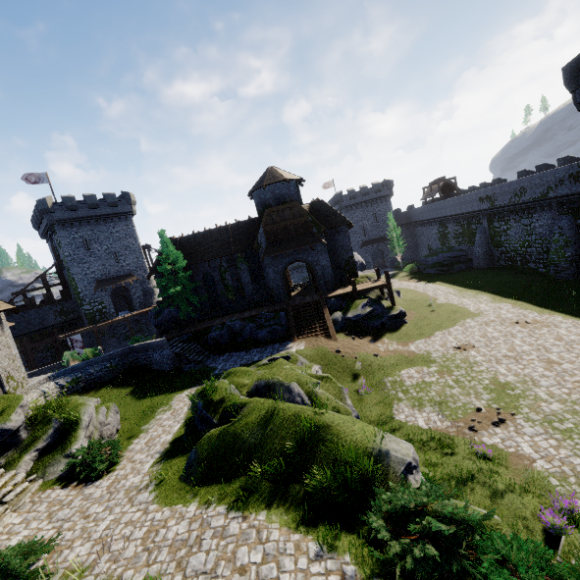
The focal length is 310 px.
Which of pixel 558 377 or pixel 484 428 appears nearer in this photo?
pixel 484 428

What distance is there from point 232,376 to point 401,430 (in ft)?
30.5

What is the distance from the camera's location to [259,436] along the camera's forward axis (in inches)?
408

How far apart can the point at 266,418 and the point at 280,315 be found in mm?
16283

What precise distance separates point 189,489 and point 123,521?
6.35 feet

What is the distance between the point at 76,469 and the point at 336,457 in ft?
35.0

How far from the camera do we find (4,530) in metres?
9.74

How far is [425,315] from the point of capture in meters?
28.7

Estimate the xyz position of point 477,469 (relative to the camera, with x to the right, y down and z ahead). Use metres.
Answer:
(6.21, 5.96, 10.68)

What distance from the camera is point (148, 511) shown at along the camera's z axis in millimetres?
9345

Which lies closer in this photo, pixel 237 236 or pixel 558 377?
pixel 558 377

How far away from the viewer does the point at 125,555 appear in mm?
7910

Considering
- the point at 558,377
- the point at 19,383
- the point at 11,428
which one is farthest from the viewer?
the point at 19,383

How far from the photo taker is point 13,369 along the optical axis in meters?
18.5

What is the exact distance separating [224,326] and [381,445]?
2115cm

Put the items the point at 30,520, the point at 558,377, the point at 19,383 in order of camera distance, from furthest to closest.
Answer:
the point at 19,383
the point at 558,377
the point at 30,520

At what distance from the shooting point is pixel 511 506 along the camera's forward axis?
937cm

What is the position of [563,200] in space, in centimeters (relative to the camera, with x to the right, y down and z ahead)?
(2524, -828, 2941)

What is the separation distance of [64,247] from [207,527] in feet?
144

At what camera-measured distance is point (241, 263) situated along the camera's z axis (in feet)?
108

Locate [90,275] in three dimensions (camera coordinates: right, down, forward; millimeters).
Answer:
(-27190, -2043, 42173)

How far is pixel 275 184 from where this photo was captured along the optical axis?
32.2 meters
